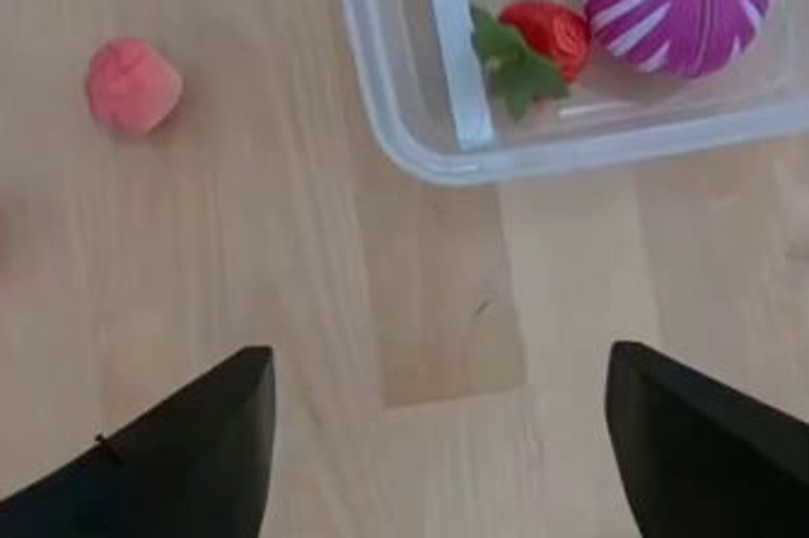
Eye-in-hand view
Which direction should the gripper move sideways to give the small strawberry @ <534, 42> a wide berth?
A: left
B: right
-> A: left
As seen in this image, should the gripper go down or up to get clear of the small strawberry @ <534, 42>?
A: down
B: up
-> A: down
